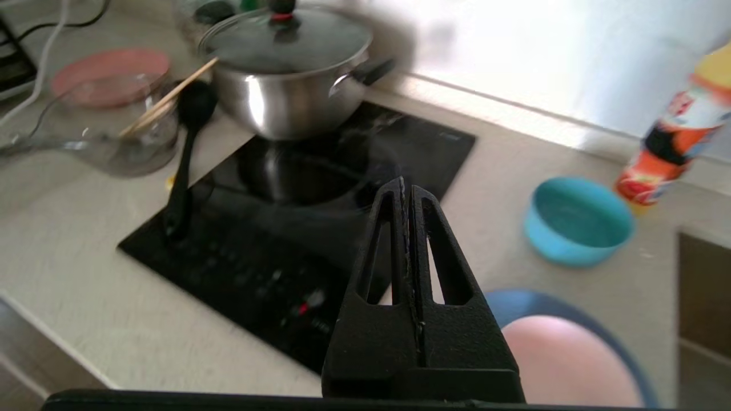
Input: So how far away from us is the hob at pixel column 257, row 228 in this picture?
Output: 460 millimetres
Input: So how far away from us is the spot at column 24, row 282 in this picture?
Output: 405 millimetres
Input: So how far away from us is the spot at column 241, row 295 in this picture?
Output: 396 millimetres
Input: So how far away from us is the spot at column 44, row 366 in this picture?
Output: 365 millimetres
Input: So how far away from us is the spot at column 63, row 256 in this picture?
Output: 429 millimetres
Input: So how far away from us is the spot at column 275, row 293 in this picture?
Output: 399 millimetres
